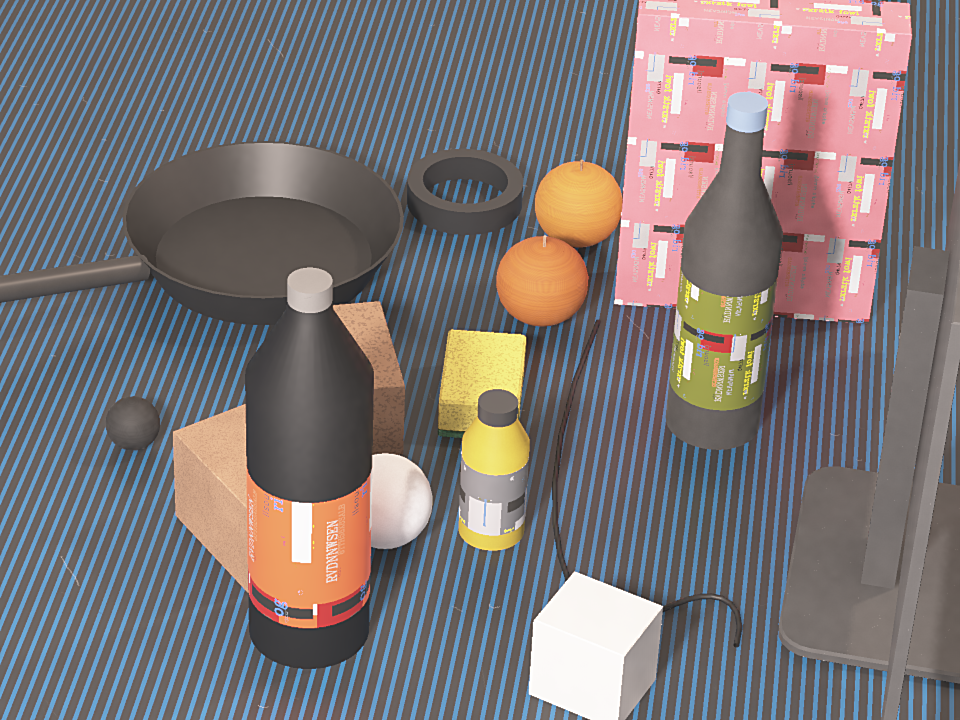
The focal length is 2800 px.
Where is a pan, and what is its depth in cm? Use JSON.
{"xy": [242, 231], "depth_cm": 244.8}
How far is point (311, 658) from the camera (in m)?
2.01
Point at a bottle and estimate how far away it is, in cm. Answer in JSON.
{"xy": [494, 474], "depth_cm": 208.1}
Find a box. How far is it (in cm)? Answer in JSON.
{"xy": [595, 649], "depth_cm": 194.2}
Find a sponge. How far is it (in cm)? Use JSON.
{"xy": [476, 374], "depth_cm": 224.1}
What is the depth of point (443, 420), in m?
2.22
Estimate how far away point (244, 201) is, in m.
2.48
